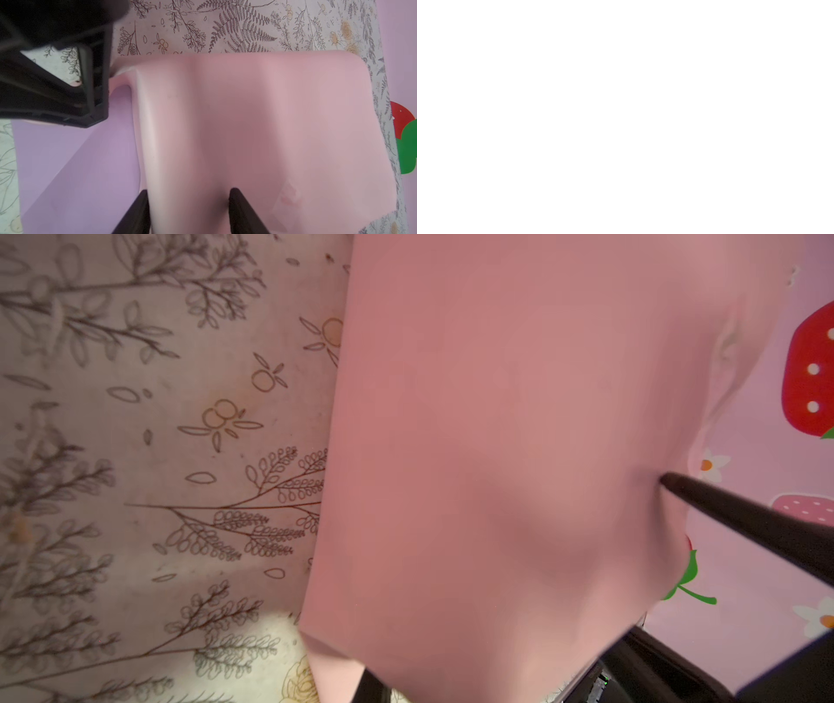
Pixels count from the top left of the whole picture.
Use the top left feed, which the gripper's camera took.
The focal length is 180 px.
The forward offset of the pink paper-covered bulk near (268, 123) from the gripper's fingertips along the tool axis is 39 millimetres.
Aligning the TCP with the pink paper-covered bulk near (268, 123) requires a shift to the right.
